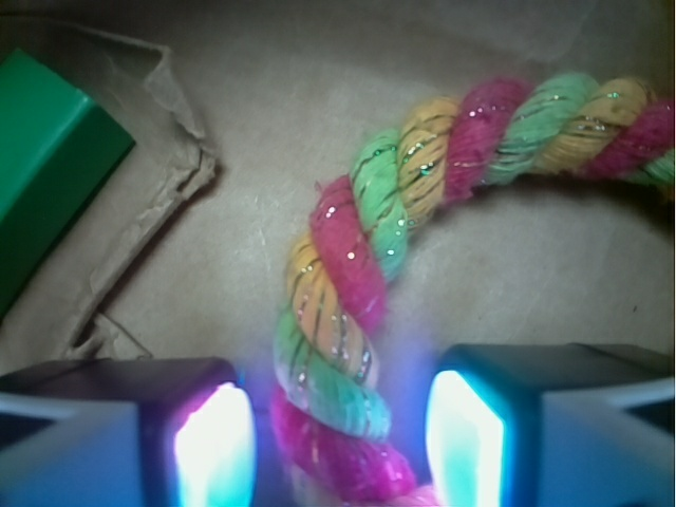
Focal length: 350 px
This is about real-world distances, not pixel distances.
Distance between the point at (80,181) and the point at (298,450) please Best guess: 6.4 centimeters.
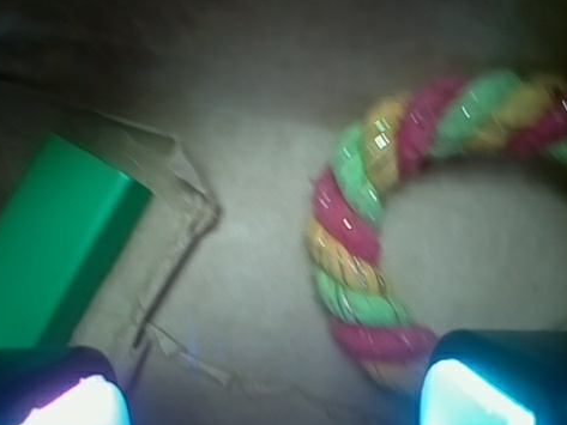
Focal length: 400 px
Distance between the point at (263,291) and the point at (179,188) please Best guess: 3.7 centimeters.
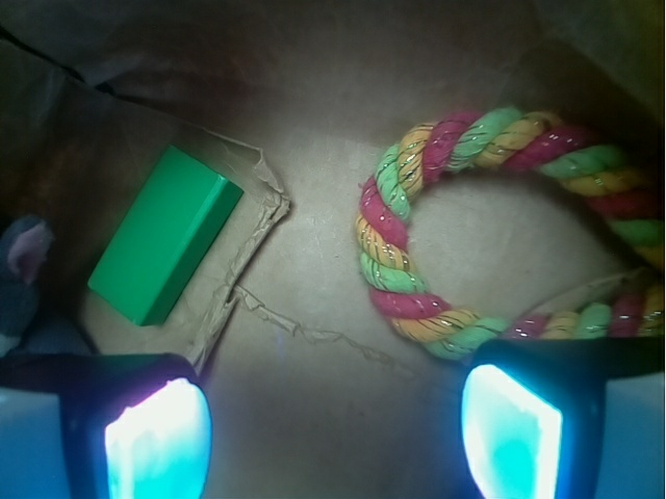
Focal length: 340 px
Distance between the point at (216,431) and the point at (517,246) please Best guess: 12.8 centimeters.
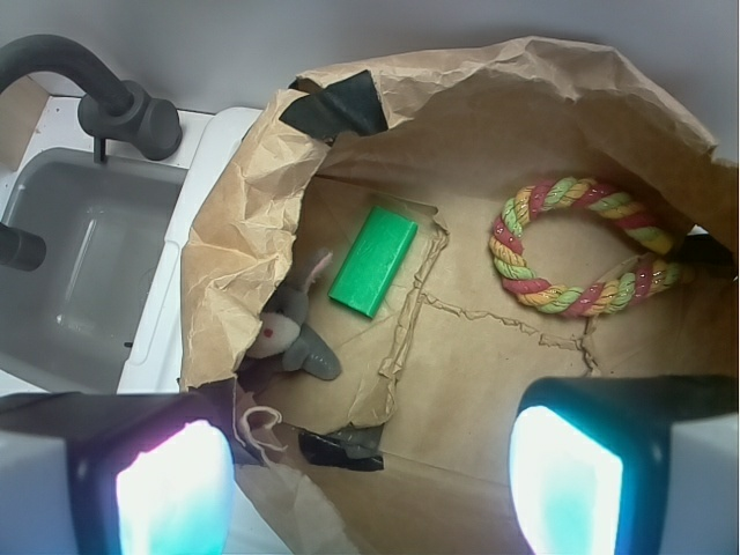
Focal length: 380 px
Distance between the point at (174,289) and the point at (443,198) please Best guess: 18.2 centimeters.
